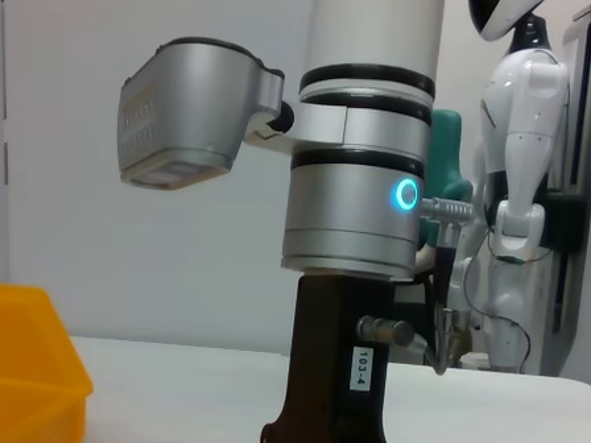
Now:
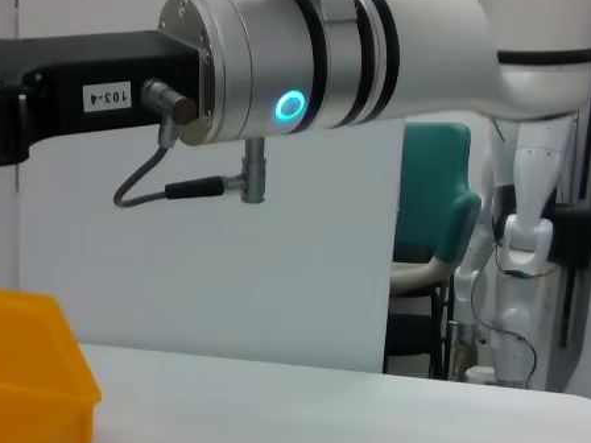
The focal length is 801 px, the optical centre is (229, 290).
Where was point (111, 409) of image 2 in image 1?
[104, 401]
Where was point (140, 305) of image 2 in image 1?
[132, 296]
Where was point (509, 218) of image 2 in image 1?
[501, 204]
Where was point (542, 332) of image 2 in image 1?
[536, 318]
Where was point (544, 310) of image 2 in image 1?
[537, 295]
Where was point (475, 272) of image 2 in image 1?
[468, 259]
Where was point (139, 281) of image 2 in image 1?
[130, 272]
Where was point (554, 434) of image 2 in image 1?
[548, 418]
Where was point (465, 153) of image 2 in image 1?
[456, 140]
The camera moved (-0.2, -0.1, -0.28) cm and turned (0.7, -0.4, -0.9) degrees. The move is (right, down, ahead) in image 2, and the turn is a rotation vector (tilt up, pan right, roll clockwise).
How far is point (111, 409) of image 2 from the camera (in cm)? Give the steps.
Same point in image 1: (104, 401)
Lens distortion: small
With the camera's turn undone = (104, 401) rotated by (-0.7, 0.4, 0.9) degrees = (108, 409)
Parallax in x = 108 - 111 = -3 px, too small to triangulate
Depth ~ 65.4 cm
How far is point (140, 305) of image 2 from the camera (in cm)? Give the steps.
Same point in image 1: (132, 296)
Lens distortion: small
With the camera's turn undone = (132, 296) rotated by (-0.7, 0.4, 0.9) degrees = (137, 304)
Parallax in x = 137 - 140 = -3 px, too small to triangulate
Depth ~ 83.7 cm
